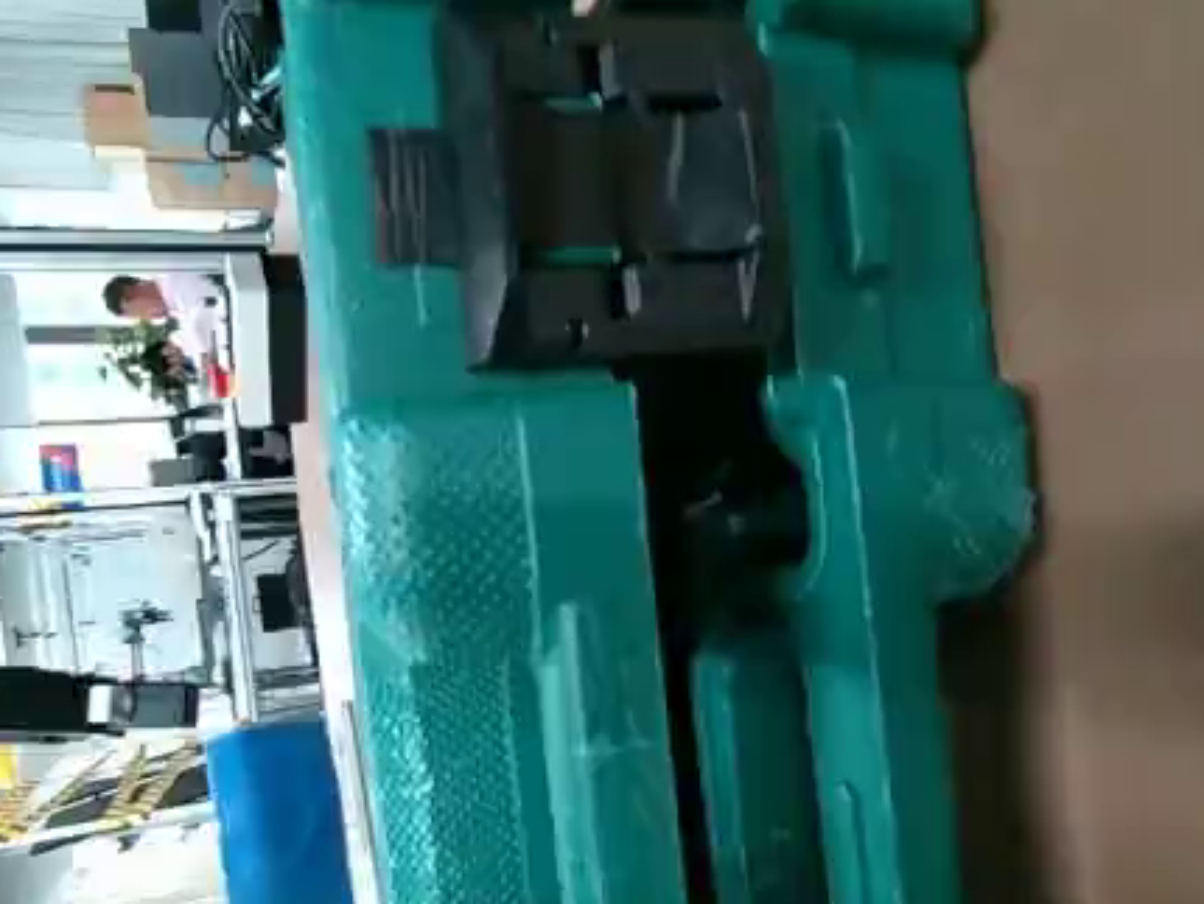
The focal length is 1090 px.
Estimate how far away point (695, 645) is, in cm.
15.8
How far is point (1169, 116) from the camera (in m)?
0.140
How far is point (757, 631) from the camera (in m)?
0.158
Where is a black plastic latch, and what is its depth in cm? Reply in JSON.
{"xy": [623, 233], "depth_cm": 13.7}
